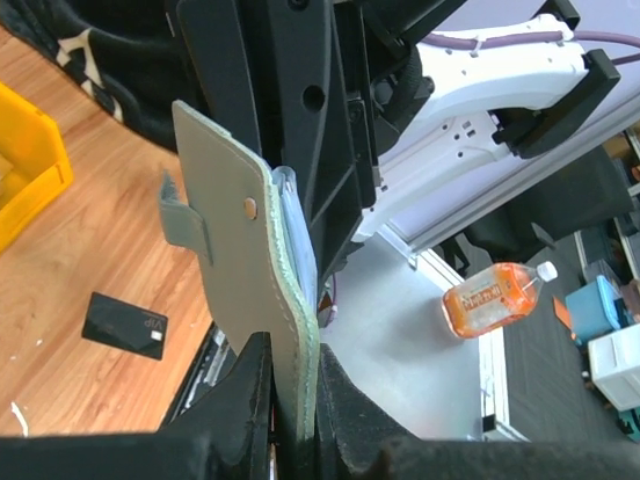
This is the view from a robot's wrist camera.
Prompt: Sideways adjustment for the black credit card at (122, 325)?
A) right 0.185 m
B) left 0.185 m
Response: B) left 0.185 m

